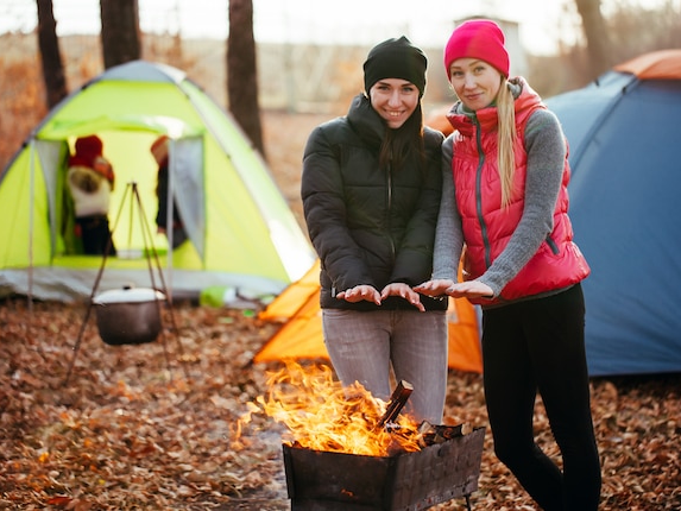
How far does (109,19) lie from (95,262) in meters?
2.52

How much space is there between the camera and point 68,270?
28.6 feet

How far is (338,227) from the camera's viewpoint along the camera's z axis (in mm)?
3119

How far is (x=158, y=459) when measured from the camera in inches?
189

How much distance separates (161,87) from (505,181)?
20.2 ft

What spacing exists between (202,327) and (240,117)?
14.1 ft

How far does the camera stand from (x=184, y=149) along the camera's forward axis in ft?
27.7

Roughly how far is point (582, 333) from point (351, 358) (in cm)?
81

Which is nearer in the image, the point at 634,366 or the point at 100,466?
the point at 100,466

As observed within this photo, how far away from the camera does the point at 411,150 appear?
10.5 feet

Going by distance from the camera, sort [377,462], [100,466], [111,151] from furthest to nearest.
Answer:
[111,151], [100,466], [377,462]

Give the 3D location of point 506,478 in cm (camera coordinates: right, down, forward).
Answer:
(83, 110, 448)

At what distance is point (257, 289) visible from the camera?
8383 mm

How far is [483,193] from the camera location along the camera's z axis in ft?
9.98

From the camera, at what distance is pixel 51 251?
885 centimetres

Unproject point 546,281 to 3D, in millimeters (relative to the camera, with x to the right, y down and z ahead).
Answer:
(677, 84, 2976)

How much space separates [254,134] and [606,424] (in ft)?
23.4

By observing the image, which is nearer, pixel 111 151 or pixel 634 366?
pixel 634 366

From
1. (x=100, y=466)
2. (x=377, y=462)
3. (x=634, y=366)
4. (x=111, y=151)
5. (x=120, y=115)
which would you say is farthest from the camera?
(x=111, y=151)

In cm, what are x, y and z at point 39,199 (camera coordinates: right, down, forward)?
(-290, -54, 876)

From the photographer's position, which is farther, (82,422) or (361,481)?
(82,422)

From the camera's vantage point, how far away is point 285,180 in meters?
16.0

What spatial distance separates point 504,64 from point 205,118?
575cm
